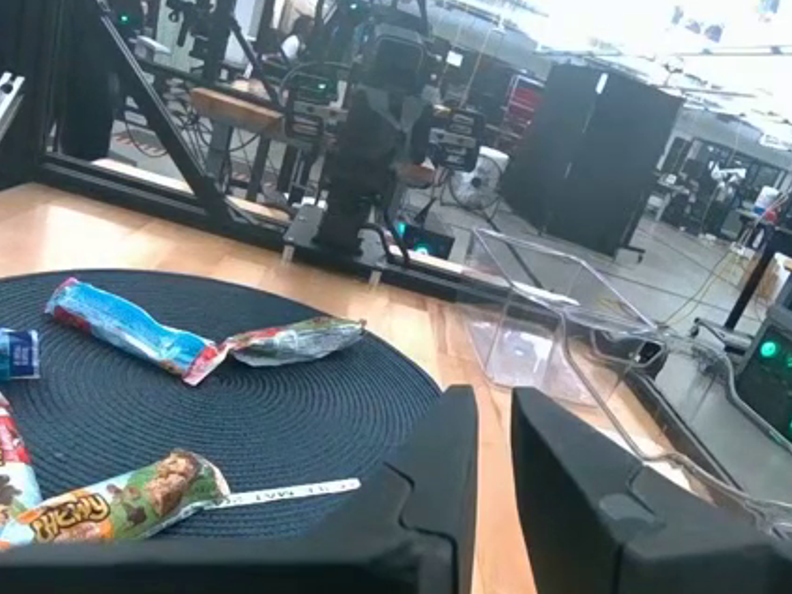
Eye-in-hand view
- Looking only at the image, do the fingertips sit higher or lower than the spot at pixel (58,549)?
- higher
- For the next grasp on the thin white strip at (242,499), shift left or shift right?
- left
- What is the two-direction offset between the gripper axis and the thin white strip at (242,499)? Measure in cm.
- 12.2 centimetres to the left, 15.5 centimetres down
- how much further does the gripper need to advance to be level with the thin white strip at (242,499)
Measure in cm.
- approximately 18.2 centimetres
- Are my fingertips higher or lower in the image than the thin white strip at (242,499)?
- higher
